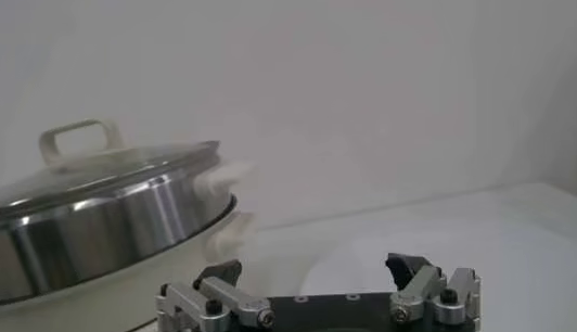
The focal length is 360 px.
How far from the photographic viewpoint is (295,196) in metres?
0.748

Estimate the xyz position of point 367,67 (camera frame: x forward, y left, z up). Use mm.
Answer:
(676, -148, 184)

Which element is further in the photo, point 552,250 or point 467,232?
point 467,232

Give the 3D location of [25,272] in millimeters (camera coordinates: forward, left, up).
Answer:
(282, 209, -85)

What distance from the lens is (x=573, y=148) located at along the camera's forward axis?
676 mm

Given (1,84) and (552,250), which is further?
(1,84)

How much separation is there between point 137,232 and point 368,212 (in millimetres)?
519

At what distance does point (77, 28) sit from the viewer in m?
0.714

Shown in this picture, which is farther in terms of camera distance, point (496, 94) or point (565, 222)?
point (496, 94)

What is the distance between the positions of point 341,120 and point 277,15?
22.8 cm

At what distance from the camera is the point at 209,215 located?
375 mm

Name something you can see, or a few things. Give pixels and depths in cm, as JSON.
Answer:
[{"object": "flat white plate", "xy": [531, 289], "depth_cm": 36.3}, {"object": "steamer", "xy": [76, 246], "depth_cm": 28.7}]

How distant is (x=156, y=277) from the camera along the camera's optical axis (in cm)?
31.4

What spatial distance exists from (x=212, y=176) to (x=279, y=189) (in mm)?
399

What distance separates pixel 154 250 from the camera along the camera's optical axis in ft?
1.027

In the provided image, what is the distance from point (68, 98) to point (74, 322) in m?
0.593

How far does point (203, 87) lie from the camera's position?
2.345ft

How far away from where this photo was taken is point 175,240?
0.329 meters
